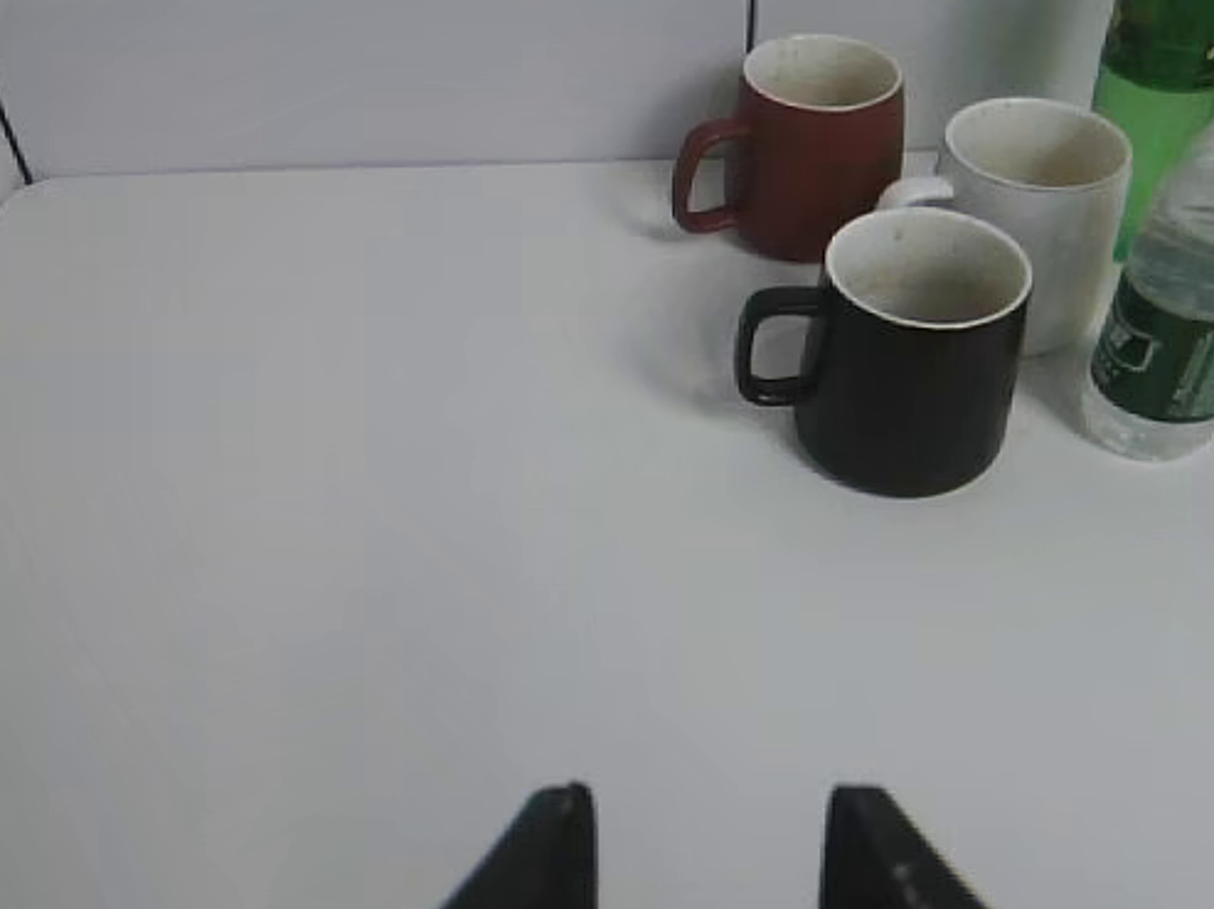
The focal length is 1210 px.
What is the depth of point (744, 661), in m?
0.433
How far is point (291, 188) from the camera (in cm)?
65.6
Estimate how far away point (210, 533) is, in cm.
47.2
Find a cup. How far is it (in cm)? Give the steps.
Pixel: (813, 129)
Opposite edges: (740, 227), (874, 47)
Size in the image = √((874 - 740)² + (227 - 47)²) = 224 px
Physical size ≈ 10.9 cm
Distance from the camera = focal length × physical size / size in the image = 1210 × 10.9 / 224 = 58.9 cm
